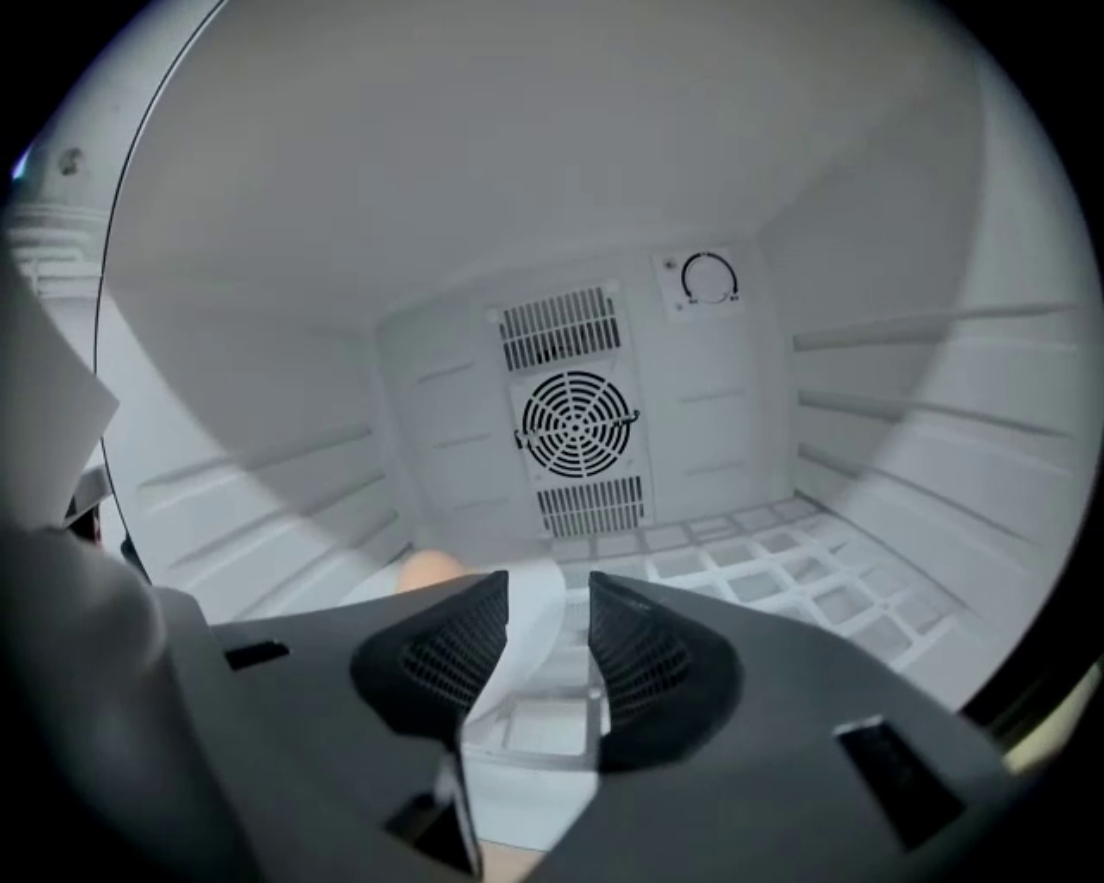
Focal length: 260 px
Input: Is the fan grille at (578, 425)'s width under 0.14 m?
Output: Yes
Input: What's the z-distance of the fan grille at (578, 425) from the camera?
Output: Approx. 19.1 cm
